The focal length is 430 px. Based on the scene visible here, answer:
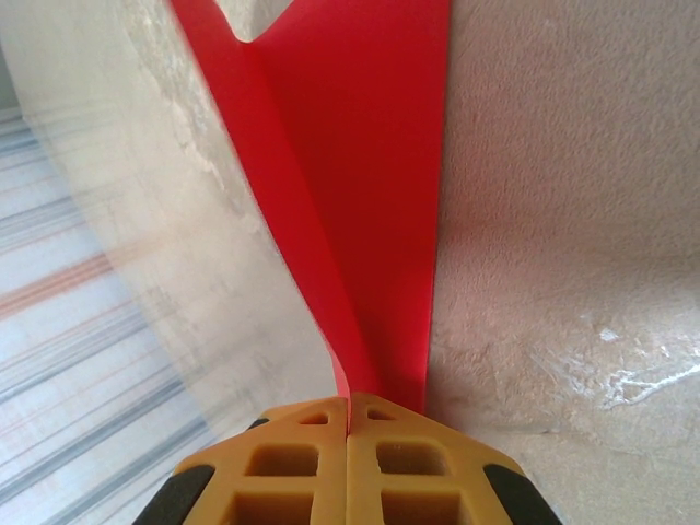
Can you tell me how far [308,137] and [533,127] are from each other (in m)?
0.066

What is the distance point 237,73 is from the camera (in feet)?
0.427

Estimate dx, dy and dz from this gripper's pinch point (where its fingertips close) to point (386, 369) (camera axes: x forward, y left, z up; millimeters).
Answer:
(50, -12, -3)

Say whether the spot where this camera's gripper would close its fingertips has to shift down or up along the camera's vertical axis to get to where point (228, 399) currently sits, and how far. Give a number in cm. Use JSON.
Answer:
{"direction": "down", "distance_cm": 10.8}

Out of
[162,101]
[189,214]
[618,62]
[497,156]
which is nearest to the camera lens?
[618,62]

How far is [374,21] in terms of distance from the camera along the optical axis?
0.323 feet

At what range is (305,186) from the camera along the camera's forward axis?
0.450 ft

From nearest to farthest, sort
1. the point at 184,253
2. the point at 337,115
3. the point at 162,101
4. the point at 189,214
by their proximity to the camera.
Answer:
the point at 337,115
the point at 162,101
the point at 189,214
the point at 184,253

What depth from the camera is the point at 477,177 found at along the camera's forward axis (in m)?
0.101

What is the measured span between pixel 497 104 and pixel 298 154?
65mm

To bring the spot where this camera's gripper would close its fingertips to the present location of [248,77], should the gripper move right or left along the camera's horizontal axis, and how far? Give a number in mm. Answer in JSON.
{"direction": "left", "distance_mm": 31}

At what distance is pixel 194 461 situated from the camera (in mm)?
65

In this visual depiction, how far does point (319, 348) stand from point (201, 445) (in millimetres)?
545

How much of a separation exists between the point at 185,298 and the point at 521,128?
0.339m

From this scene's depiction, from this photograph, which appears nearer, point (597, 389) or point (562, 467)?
point (597, 389)

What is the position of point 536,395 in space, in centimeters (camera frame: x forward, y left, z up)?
(11.8, -5.2, -3.7)

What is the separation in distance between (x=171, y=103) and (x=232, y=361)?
0.692ft

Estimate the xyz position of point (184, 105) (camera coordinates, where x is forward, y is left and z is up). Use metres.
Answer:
(0.202, 0.077, 0.073)

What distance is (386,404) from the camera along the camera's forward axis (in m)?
0.085

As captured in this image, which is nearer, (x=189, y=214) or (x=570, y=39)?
(x=570, y=39)

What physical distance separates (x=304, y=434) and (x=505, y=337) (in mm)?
67

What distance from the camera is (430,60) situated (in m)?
0.095

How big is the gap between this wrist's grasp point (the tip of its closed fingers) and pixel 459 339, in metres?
0.051

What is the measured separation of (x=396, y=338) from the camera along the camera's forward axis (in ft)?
0.461

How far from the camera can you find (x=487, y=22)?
84mm

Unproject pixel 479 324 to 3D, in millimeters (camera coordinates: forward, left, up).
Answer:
(122, -37, -18)

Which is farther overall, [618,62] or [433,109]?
[433,109]
